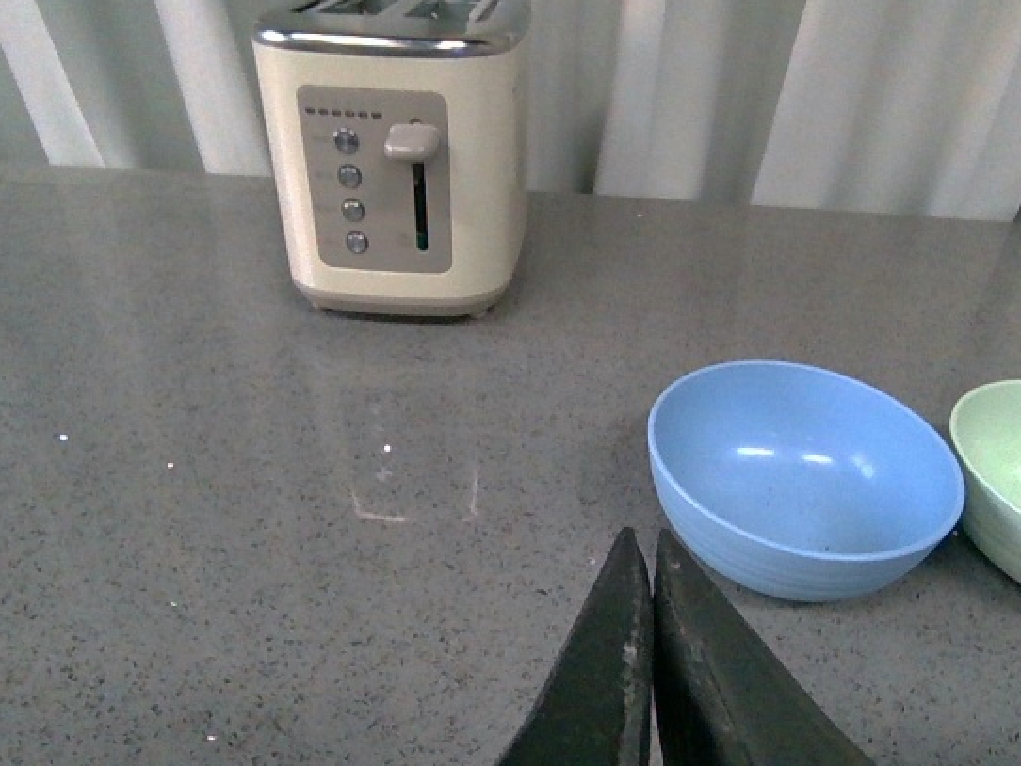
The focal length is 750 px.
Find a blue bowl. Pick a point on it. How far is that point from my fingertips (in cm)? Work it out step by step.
Where the fingertips would meet: pixel (630, 557), depth ≈ 10.2 cm
Blue bowl: pixel (801, 480), depth ≈ 36.7 cm
Ahead = object depth - fingertip depth = 36.7 - 10.2 = 26.5 cm
Right of the fingertips ≈ 10.7 cm
Down from the fingertips ≈ 1.9 cm
Straight-line distance = sqrt(ahead^2 + right^2 + down^2) = sqrt(26.5^2 + 10.7^2 + 1.9^2) = 28.6 cm
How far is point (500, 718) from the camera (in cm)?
26.7
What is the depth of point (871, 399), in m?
0.36
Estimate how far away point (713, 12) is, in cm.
62.2
